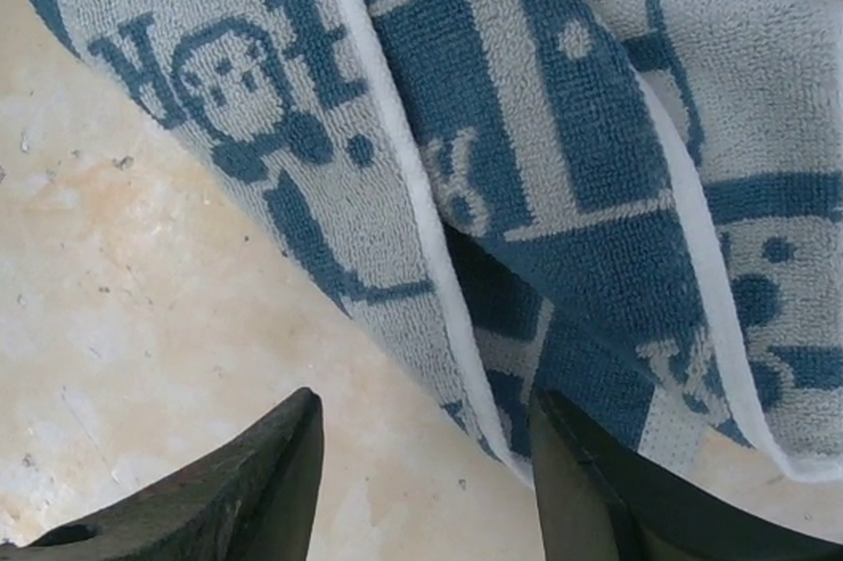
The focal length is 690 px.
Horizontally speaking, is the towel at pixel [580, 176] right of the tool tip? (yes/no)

yes

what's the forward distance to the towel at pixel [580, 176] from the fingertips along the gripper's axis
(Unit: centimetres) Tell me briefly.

Around 3.3 centimeters to go.

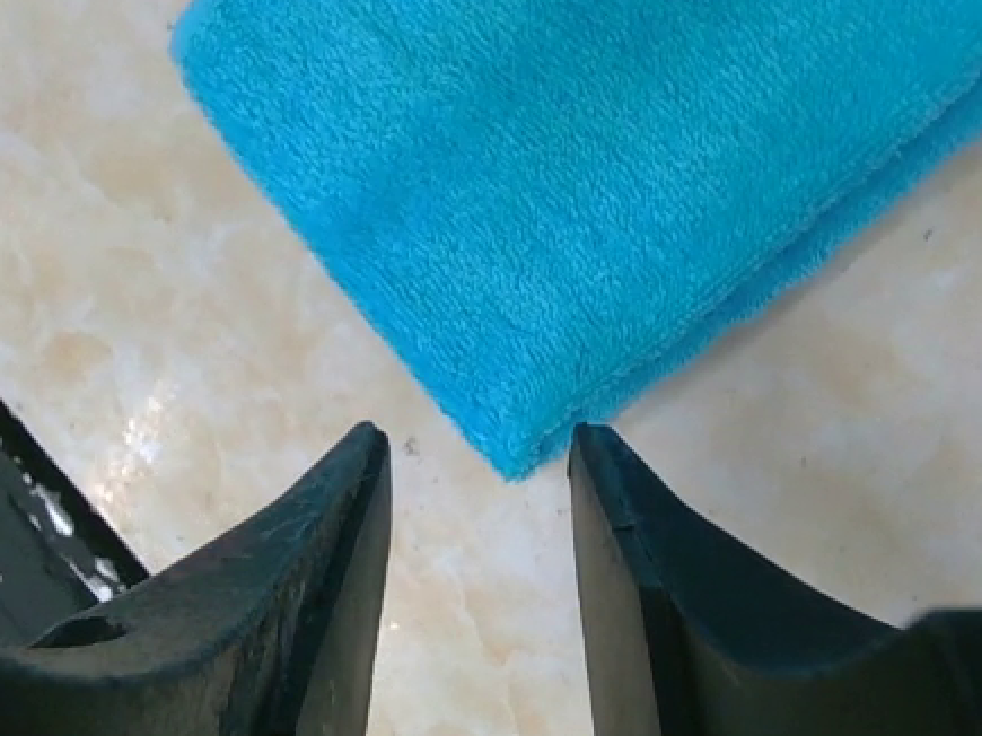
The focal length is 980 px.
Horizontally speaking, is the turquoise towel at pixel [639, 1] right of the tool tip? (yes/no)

yes

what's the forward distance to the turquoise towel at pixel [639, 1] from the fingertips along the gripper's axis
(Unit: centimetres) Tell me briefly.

Around 7.6 centimeters to go.

